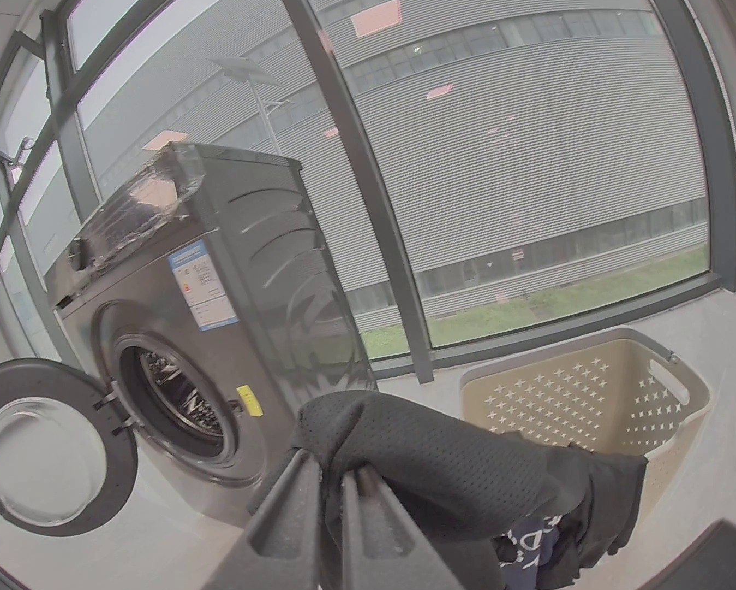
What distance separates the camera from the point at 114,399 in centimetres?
47.3

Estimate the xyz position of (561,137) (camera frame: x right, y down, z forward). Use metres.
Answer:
(0.684, -0.535, 0.819)

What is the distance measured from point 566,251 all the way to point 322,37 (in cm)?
111.6

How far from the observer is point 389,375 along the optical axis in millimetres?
1172

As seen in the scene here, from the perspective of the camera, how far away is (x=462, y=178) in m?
0.931

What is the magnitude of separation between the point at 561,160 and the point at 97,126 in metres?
2.246

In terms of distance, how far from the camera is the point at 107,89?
0.931 metres

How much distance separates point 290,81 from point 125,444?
1234mm

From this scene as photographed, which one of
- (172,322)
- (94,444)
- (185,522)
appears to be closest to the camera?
(172,322)

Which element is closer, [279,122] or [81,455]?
[81,455]

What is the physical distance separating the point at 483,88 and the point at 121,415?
140.8 cm

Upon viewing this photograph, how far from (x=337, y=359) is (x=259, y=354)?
23.8 cm

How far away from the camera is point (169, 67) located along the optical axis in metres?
0.874

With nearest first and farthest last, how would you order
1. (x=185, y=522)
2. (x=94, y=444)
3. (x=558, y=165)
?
(x=94, y=444), (x=185, y=522), (x=558, y=165)

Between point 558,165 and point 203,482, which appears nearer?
point 203,482

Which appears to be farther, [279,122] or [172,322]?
[279,122]

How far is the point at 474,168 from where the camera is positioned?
91.2 centimetres

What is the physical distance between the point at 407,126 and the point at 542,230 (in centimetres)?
59.9

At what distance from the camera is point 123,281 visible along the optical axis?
0.335 m

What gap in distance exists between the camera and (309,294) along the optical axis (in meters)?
0.509

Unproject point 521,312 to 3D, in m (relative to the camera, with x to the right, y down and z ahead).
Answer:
(0.616, 0.066, 1.078)

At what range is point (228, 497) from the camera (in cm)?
51.5

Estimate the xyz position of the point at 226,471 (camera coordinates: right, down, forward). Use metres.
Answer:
(-0.279, 0.364, 0.474)
